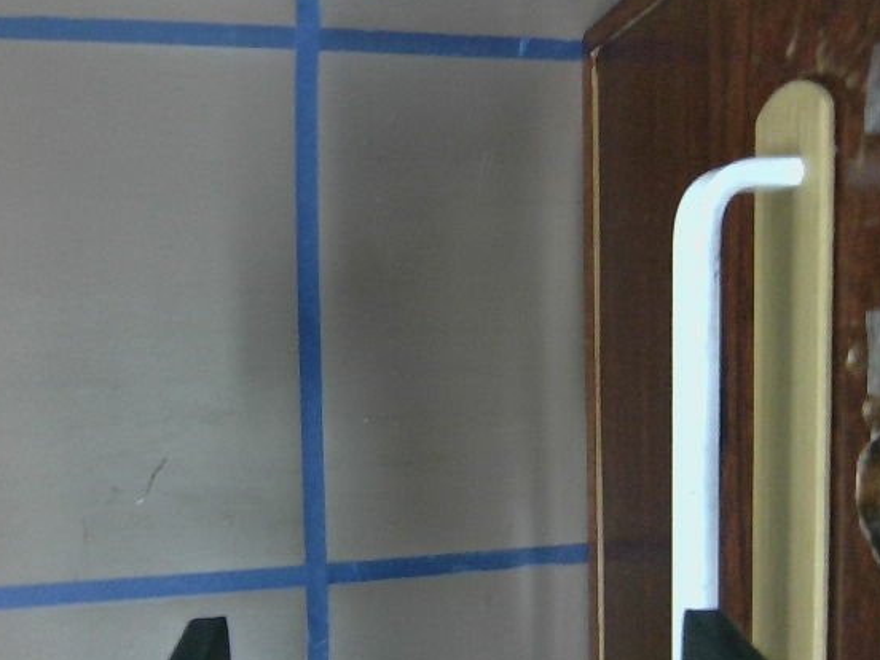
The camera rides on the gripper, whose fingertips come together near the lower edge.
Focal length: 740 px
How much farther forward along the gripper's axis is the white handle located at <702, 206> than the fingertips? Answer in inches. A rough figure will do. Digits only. 2
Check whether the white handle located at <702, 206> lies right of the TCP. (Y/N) Y.
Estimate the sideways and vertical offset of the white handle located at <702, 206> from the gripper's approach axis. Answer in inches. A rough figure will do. right: 3, then up: 4
